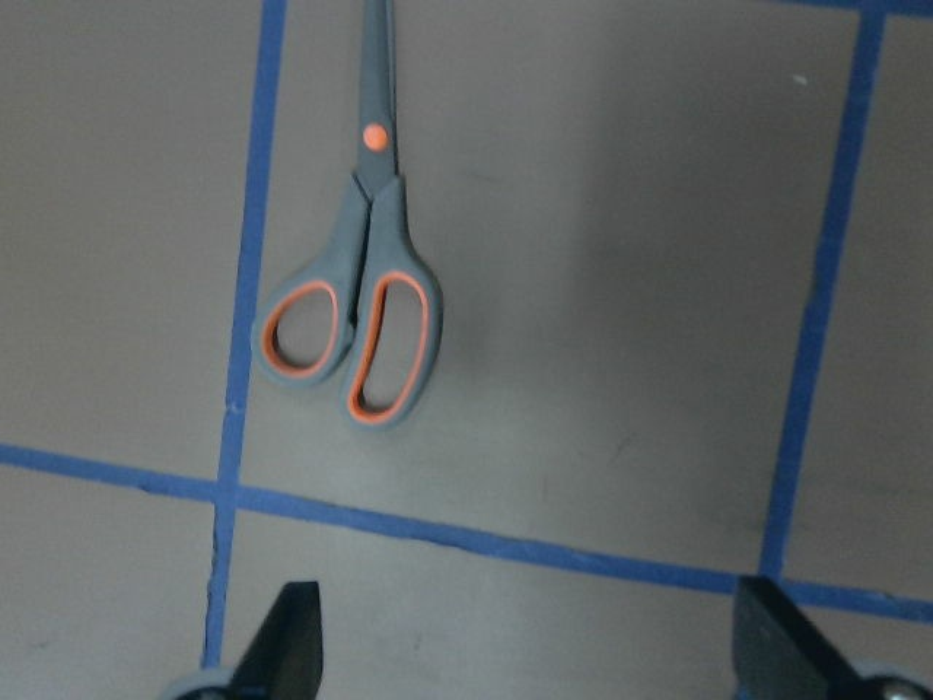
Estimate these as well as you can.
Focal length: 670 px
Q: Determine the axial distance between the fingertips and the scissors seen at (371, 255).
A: About 13.2 centimeters, forward only.
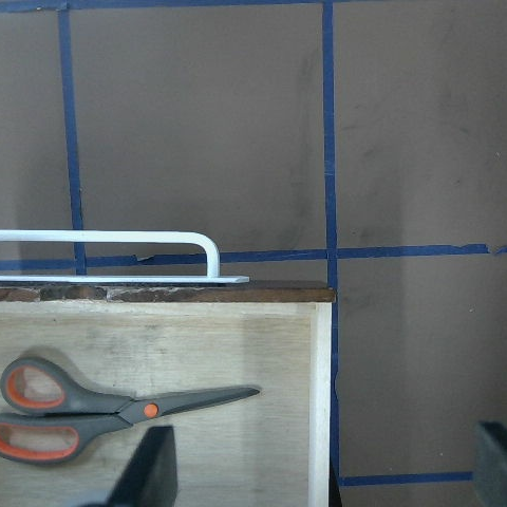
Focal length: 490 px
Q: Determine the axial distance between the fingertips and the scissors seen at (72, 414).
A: About 19.8 centimeters, forward only.
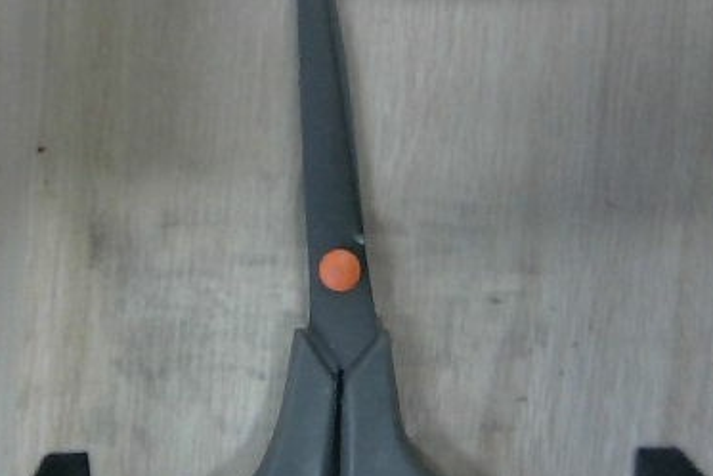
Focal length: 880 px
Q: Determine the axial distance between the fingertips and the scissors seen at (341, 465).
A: About 5.0 centimeters, forward only.
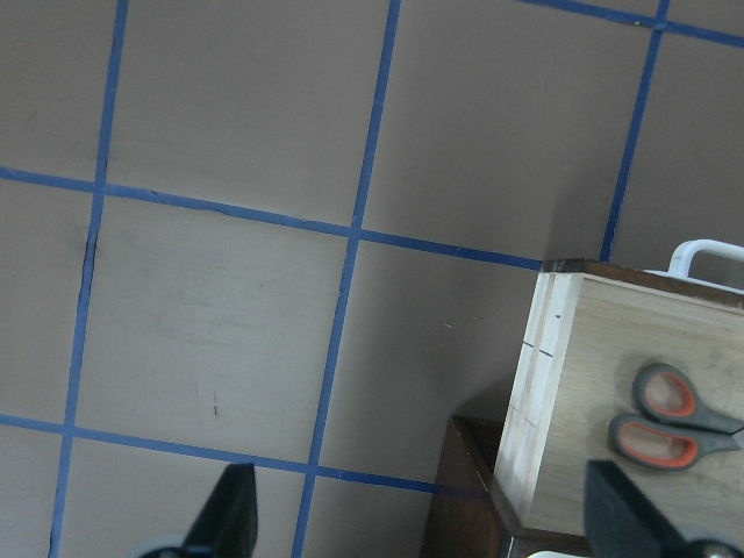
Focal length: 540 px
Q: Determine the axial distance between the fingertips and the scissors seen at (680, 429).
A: About 23.7 centimeters, forward only.
